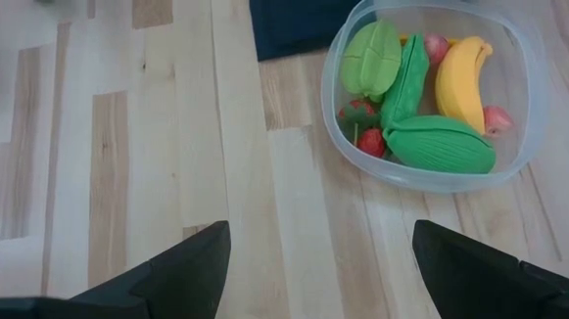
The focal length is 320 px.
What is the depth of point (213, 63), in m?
0.332
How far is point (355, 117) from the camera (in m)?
0.274
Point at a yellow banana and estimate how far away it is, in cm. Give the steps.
Location: (465, 77)
Edges: (435, 81), (478, 85)
Size in pixels = sqrt((478 - 435)**2 + (85 - 81)**2) = 43 px
Real size ~ 3.5 cm
Distance = focal length * real size / size in pixels = 320 * 3.5 / 43 = 26.0 cm
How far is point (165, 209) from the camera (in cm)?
29.7
